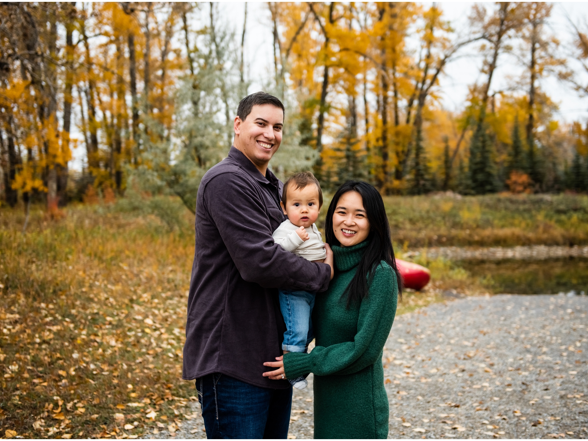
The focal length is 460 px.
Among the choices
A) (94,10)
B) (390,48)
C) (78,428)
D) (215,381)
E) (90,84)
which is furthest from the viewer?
(390,48)

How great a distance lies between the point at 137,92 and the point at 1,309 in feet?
54.1

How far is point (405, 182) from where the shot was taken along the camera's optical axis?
1049 inches

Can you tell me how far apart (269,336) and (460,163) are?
28914mm

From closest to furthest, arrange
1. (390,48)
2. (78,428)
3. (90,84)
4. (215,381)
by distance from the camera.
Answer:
1. (215,381)
2. (78,428)
3. (90,84)
4. (390,48)

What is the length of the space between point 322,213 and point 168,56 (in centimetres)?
1723

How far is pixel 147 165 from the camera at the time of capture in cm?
1188

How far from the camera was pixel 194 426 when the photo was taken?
15.5 ft

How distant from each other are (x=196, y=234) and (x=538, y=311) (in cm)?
972

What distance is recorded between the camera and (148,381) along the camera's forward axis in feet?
17.6

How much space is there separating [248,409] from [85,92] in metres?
24.2

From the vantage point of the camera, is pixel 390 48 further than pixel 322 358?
Yes

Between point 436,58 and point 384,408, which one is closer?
point 384,408

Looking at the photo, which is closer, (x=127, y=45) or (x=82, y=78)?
(x=82, y=78)

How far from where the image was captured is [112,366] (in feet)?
18.2

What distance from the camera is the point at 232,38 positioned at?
11333 mm

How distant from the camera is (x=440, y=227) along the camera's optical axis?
20.9 metres

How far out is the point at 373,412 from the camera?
2.22 metres

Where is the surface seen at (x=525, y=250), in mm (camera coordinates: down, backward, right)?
(1245, -18911, 9522)

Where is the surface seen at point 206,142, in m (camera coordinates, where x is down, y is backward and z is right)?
(-1.84, -10.98, -2.05)

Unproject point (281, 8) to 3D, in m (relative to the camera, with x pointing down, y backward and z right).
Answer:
(-10.51, -23.11, -0.61)

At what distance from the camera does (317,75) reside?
2306cm

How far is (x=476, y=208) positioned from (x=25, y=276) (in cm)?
2000
